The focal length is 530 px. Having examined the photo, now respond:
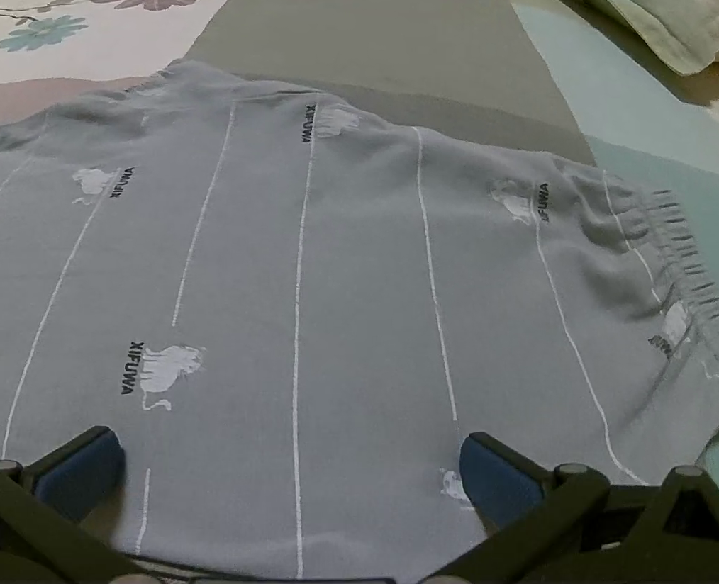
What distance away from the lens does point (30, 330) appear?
0.512ft

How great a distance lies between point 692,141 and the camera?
327mm

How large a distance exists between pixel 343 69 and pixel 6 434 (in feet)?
0.859

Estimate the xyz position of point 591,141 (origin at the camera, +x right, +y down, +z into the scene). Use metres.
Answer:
(0.141, -0.091, 0.288)

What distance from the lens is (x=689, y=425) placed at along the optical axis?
0.497 ft

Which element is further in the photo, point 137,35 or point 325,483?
point 137,35

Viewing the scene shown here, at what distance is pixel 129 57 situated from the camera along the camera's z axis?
290mm

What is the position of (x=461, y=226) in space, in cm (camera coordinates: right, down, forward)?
(4.2, -2.7, 21.3)

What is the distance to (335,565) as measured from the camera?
126 mm

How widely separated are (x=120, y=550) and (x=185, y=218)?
0.411 feet

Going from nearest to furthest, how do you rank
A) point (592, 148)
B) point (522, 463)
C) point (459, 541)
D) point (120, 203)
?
point (522, 463), point (459, 541), point (120, 203), point (592, 148)

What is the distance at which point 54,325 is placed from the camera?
0.522ft

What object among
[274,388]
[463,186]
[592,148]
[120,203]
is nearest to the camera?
[274,388]

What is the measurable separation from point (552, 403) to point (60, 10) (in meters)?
0.451

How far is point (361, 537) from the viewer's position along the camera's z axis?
132 mm

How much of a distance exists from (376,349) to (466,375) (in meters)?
0.031

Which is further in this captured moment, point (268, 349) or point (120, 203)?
point (120, 203)

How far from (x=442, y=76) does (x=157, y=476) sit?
0.909 ft

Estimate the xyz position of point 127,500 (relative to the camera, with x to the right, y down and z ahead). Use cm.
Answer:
(-6.4, 5.8, 12.9)

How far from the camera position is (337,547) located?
12.9 cm

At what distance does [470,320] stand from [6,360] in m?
0.162

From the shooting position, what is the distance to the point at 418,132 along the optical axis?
0.238 meters

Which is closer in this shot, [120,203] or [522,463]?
[522,463]
